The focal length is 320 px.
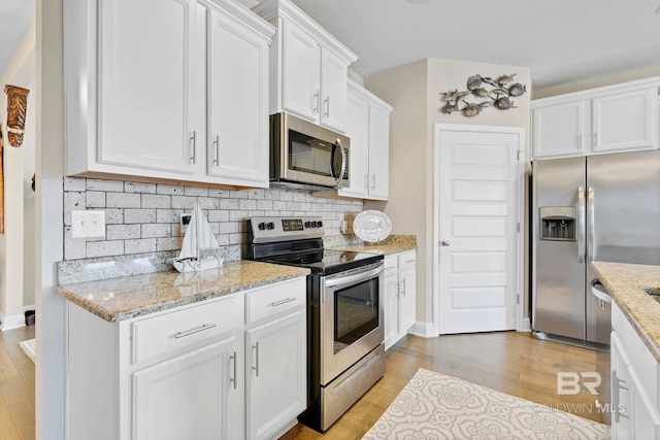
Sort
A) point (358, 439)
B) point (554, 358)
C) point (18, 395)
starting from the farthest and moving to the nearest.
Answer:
point (554, 358), point (18, 395), point (358, 439)

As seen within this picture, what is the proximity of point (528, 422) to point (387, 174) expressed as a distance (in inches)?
90.0

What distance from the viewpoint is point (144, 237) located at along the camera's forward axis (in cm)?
160

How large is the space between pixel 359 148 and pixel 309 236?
0.93m

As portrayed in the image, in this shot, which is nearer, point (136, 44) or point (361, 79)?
point (136, 44)

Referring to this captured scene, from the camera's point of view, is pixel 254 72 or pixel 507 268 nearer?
pixel 254 72

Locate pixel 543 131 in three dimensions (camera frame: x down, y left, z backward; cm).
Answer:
(-92, -222, -337)

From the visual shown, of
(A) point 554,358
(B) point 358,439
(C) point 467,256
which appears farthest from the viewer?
(C) point 467,256

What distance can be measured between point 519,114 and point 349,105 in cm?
183

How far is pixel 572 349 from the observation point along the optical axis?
2822mm

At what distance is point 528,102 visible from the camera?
10.8 ft

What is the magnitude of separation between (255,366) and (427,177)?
2416 millimetres

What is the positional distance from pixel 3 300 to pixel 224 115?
11.6 feet

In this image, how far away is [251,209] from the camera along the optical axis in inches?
86.0

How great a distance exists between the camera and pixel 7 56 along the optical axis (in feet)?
9.14

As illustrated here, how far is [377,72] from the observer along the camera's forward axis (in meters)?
3.46

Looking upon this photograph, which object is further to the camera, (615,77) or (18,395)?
(615,77)

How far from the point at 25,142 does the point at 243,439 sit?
165 inches

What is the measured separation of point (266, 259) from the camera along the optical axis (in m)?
2.10

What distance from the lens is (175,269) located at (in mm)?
1642

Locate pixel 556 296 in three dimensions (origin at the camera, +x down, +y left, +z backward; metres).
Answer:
(0.70, -2.08, -2.98)

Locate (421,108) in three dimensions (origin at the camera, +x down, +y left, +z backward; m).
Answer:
(-1.10, -0.90, -3.21)

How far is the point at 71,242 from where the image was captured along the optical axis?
1371 mm
